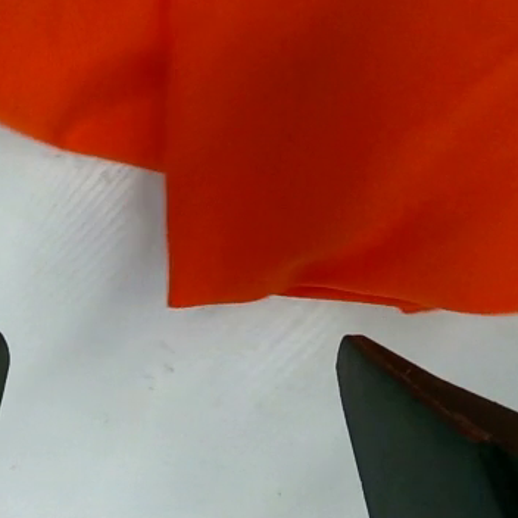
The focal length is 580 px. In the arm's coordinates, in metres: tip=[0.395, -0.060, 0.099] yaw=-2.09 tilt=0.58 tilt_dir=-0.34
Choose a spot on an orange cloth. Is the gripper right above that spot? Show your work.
Orange cloth: pixel (399, 111)
Spot straight below the gripper: (191, 290)
Gap right in the picture ≈ 0.060 m
Gap up in the picture ≈ 0.058 m
Picture right, in the arm's axes = (cos(yaw), sin(yaw)) = (cos(-2.09), sin(-2.09)) = (-0.496, -0.868)
Picture up, in the arm's axes = (-sin(yaw), cos(yaw)) = (0.868, -0.496)
Move = gap right × picture right + gap up × picture up = 0.060 × (-0.496, -0.868) + 0.058 × (0.868, -0.496) = (0.021, -0.081) m
Goal = tip + move = (0.395, -0.060) + (0.021, -0.081) = (0.416, -0.141) m
Length of the move = √(0.021² + (-0.081)²) = 0.084 m
Lined up (within 0.02 m)? 0.084 ≥ 0.02, so no
